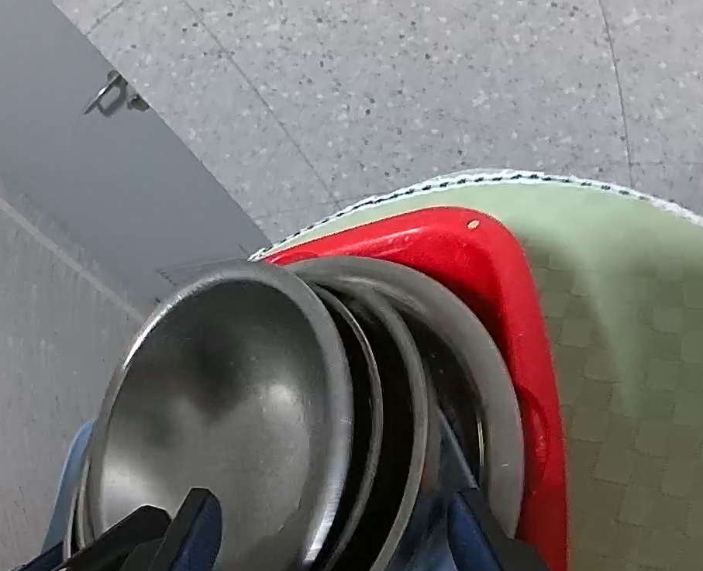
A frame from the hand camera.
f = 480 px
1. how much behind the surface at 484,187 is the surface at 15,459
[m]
0.96
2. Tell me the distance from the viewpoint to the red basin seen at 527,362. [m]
0.14
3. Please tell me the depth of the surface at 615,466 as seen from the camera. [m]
0.17
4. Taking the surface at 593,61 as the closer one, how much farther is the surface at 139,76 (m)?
0.23
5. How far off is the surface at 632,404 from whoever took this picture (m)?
0.18
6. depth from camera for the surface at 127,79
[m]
0.84
